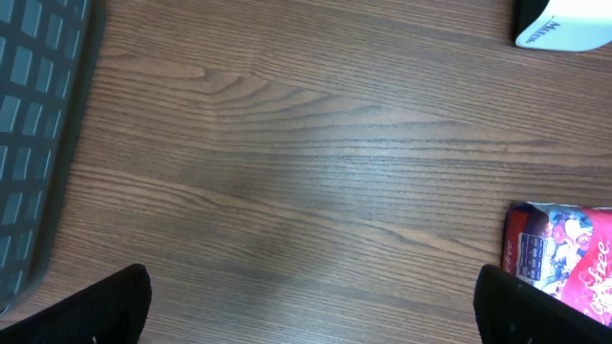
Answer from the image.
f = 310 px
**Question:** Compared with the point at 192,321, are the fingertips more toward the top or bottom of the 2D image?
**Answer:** top

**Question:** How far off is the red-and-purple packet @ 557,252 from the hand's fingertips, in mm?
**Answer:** approx. 278 millimetres

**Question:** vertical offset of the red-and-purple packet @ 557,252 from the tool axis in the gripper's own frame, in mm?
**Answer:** down by 106 millimetres

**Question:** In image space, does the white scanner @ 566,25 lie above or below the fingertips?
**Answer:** above

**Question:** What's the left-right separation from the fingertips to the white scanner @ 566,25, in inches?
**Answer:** right by 9.4 inches

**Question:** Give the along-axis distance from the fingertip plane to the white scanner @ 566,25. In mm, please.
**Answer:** approx. 243 millimetres

